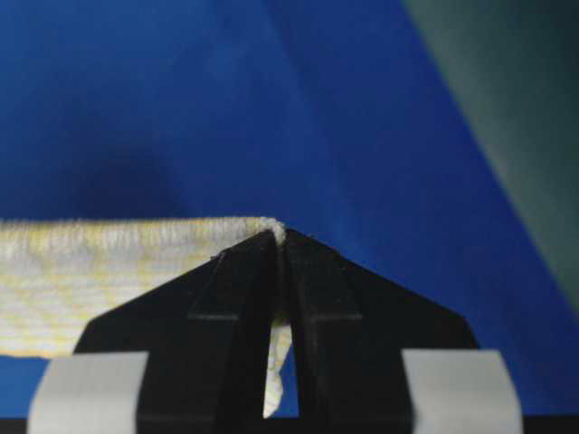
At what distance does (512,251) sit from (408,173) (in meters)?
0.068

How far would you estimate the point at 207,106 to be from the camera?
1.047ft

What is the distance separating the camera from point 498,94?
336 millimetres

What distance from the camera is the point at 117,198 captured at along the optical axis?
0.970 feet

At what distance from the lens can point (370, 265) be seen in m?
0.295

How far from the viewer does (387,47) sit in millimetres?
342

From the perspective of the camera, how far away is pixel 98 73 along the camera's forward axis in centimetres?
32.2

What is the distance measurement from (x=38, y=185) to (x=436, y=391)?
26.9 centimetres

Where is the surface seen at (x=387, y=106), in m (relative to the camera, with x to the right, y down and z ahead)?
(0.056, -0.066, 0.326)

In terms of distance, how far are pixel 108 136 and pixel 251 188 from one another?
81mm

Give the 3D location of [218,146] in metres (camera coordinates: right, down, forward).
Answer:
(-0.035, -0.042, 0.309)

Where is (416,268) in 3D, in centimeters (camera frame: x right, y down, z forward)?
(6.6, 2.2, 29.7)

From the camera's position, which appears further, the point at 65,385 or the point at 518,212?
the point at 518,212

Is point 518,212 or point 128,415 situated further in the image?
point 518,212

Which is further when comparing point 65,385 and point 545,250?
point 545,250

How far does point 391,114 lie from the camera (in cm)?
32.4

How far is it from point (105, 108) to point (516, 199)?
22.5cm

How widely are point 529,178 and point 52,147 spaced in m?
0.254

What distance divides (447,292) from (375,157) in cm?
8.0

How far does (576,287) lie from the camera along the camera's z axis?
12.03 inches

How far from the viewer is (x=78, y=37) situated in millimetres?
329
